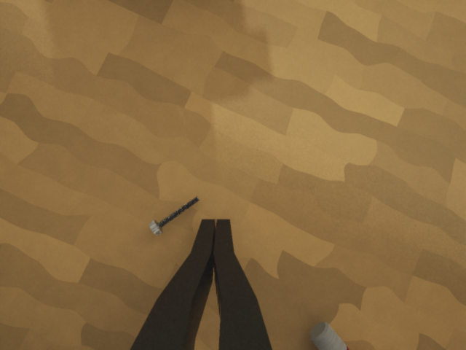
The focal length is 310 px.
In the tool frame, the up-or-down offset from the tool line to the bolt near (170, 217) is 0.7 cm up.
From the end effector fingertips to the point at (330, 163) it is 6.6 cm.
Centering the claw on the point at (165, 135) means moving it 2.5 cm to the left and 4.0 cm up.
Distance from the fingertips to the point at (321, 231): 5.2 cm.
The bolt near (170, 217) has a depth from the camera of 14.3 cm.
